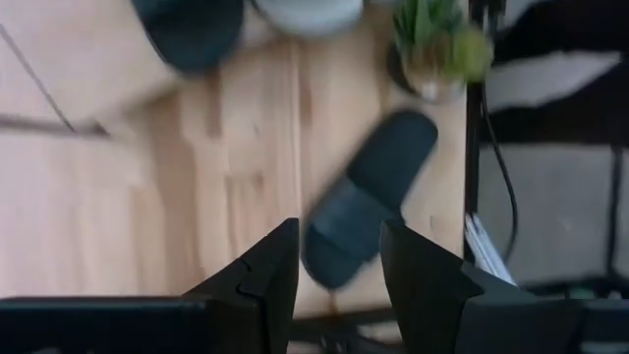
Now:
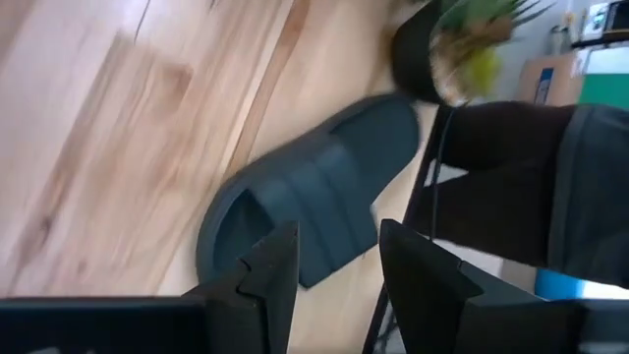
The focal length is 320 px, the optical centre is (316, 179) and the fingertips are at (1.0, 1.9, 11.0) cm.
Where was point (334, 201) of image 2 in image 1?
[362, 216]
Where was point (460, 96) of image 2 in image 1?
[451, 86]
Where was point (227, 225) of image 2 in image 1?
[312, 254]
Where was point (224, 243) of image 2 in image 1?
[318, 268]
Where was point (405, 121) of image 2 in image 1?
[416, 122]
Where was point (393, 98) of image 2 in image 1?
[402, 111]
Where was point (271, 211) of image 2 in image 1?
[329, 237]
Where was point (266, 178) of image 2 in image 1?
[319, 216]
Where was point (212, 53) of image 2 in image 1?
[268, 157]
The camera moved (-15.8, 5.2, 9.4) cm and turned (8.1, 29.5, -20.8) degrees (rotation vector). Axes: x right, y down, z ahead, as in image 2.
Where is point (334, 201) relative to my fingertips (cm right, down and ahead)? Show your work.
In image 1: (362, 216)
Lens distortion: small
Corrected for the turn = (362, 216) rotated by (-8.1, -29.5, 20.8) degrees = (166, 251)
Disparity in x = 166 − 334 = -168 px
Pixels from centre = 166 − 316 = -150 px
Depth = (focal length × move right − pixels from centre × move ahead) / disparity = (320 × (-15.8) − (-150) × 9.4) / (-168) = (-5056 − (-1410)) / (-168) = -3646 / (-168) = 21.7 cm
Right of the camera = (x − centre x) × depth / focal length = (334 − 316) × 21.7 / 320 = 1.2 cm
Down from the camera = (y − centre y) × depth / focal length = (201 − 179) × 21.7 / 320 = 1.5 cm
Offset = (right, down, depth) − fingertips = (1.2, 1.5, 21.7) − (1.0, 1.9, 11.0) = (0.2, -0.4, 10.7) cm
Between the fingers? no
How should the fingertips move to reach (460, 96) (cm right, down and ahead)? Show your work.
In image 1: (451, 86)
Lens distortion: small
Corrected for the turn = (451, 86) rotated by (-8.1, -29.5, 20.8) degrees = (294, 159)
Disparity in x = 294 − 460 = -166 px
Pixels from centre = 294 − 316 = -22 px
Depth = (focal length × move right − pixels from centre × move ahead) / disparity = (320 × (-15.8) − (-22) × 9.4) / (-166) = (-5056 − (-206.8)) / (-166) = -4849.2 / (-166) = 29.2 cm
Right of the camera = (x − centre x) × depth / focal length = (460 − 316) × 29.2 / 320 = 13.1 cm
Down from the camera = (y − centre y) × depth / focal length = (96 − 179) × 29.2 / 320 = -7.6 cm
Offset = (right, down, depth) − fingertips = (13.1, -7.6, 29.2) − (1.0, 1.9, 11.0) = (12.1, -9.5, 18.2) cm
Between the fingers? no
